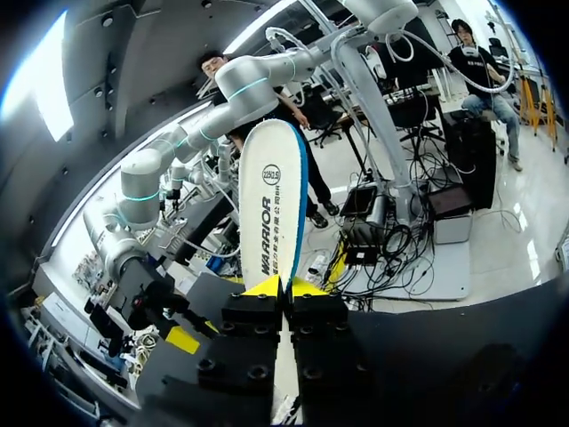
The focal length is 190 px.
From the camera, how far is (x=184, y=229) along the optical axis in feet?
4.02

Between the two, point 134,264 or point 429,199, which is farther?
point 429,199

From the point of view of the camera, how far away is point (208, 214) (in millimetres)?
1277

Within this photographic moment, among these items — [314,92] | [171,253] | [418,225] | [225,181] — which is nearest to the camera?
[418,225]

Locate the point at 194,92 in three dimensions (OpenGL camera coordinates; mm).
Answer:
(-2665, 3370, -4208)

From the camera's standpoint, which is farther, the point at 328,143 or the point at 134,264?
the point at 328,143

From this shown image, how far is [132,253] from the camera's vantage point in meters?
0.24

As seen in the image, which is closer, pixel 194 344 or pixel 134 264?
pixel 194 344

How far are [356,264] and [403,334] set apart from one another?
3.103 ft

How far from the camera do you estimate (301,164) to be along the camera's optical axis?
3.91 inches

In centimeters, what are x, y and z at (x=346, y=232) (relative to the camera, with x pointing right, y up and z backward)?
(37.2, -14.5, -111.8)

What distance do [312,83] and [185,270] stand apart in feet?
13.62

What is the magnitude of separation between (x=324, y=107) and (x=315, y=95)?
0.937 feet

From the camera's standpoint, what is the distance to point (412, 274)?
79.7cm

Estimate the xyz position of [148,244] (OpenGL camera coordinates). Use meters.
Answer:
(-3.211, -0.819, -3.488)

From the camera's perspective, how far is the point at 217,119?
1.501 feet

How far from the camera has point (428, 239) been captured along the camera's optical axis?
83.5 cm

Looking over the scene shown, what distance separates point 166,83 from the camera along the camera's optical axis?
123.70 inches

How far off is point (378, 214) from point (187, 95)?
5.57 meters

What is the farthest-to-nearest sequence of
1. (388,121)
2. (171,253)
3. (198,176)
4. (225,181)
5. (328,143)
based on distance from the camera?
1. (328,143)
2. (225,181)
3. (198,176)
4. (171,253)
5. (388,121)

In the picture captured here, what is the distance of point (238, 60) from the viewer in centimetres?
34.9

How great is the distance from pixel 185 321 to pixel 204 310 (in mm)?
105

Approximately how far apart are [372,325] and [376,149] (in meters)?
2.33
